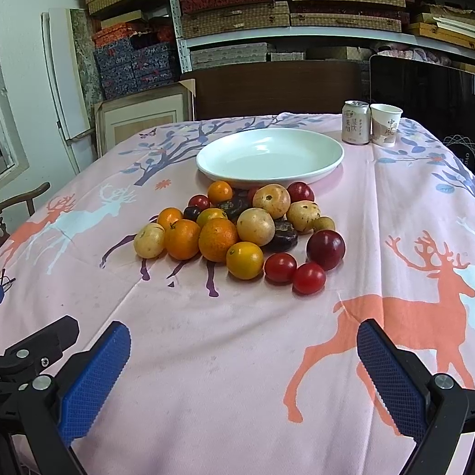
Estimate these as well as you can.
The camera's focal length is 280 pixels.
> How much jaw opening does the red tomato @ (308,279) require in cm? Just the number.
3.1
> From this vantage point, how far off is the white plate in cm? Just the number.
51.9
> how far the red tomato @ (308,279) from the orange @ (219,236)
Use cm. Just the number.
9.9
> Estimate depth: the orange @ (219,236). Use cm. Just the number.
28.7
